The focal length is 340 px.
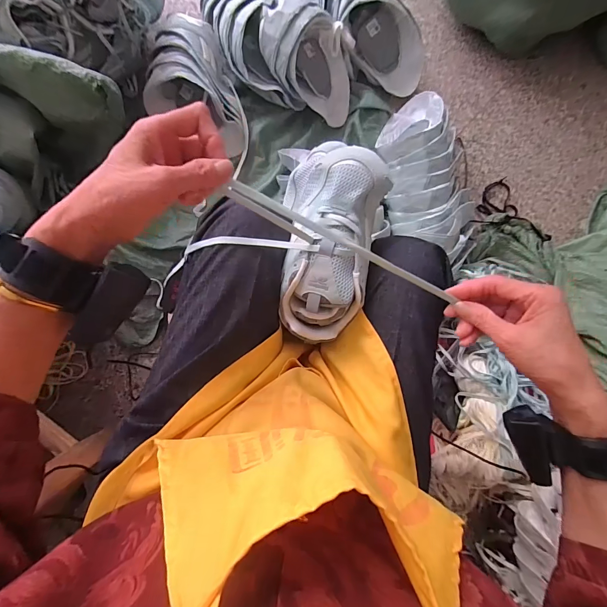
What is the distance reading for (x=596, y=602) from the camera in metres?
0.279

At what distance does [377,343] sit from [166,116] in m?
0.310

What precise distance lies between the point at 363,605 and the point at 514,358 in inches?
9.08

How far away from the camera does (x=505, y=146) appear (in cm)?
92.4

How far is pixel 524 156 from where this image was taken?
36.34 inches

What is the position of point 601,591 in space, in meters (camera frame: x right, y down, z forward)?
(0.247, 0.239, 0.278)

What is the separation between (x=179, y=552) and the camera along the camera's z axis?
201mm

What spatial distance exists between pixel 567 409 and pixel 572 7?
983mm

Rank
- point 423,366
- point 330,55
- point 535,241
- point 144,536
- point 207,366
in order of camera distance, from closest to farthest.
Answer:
point 144,536 → point 207,366 → point 423,366 → point 330,55 → point 535,241

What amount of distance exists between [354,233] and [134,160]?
0.237 metres

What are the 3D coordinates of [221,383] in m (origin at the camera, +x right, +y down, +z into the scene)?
(-0.090, 0.088, 0.368)

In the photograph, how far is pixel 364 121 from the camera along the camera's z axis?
84.2 cm

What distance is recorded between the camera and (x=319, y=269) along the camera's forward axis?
1.257 ft

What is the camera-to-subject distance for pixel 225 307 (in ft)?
1.240

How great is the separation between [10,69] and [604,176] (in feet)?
4.518

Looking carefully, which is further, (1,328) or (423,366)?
(423,366)

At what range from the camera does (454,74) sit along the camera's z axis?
0.928m

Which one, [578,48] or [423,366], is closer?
[423,366]

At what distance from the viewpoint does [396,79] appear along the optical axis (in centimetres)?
85.9

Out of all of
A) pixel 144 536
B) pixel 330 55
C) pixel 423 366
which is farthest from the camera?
pixel 330 55

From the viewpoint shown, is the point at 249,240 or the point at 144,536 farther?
the point at 249,240

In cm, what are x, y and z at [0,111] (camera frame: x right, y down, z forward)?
(-53.1, -33.6, 58.7)

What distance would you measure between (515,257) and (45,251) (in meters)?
0.960
